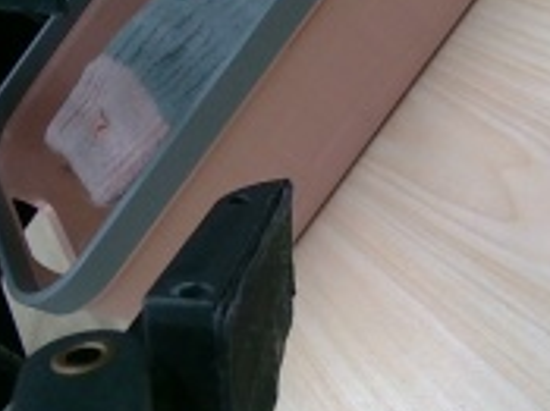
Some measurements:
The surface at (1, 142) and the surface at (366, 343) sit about 25 cm from each other.
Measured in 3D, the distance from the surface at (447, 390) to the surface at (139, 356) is 19 cm.
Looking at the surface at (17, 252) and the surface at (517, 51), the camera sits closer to the surface at (517, 51).
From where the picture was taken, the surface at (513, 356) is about 23 cm away.
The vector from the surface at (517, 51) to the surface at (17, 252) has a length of 24 cm.
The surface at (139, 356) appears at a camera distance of 7 cm.
